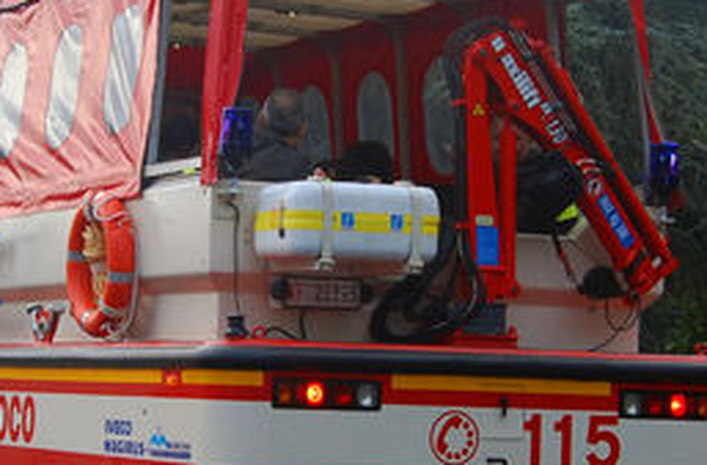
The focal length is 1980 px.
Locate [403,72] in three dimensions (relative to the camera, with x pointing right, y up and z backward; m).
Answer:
(0.21, 0.69, -8.70)

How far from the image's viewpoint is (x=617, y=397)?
6.87 meters

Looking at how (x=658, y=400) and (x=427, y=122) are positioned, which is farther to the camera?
(x=427, y=122)

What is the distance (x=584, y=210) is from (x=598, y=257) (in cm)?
19

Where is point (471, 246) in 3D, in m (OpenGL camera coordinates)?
(0.42, -0.05, -7.15)

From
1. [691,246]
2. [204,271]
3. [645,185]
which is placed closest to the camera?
[204,271]

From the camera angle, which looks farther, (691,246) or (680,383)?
(691,246)

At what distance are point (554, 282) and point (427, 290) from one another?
2.27 ft

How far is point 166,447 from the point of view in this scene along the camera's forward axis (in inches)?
251

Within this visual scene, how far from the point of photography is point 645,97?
8.17 meters

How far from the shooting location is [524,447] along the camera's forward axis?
6646 millimetres

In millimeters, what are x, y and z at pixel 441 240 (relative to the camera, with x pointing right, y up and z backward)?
(314, -30, -7116)

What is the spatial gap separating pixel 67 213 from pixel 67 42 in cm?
88

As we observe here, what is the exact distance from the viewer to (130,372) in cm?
661

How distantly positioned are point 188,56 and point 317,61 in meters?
1.63

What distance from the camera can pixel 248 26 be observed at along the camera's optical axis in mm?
8985

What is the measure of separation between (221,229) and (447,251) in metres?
0.90

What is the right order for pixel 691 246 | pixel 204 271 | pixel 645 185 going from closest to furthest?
pixel 204 271 < pixel 645 185 < pixel 691 246

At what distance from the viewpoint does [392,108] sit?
8732 mm

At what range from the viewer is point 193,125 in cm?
749

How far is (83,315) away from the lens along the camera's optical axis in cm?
711

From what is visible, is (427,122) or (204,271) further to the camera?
(427,122)

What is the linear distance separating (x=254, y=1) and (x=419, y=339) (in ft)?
7.24
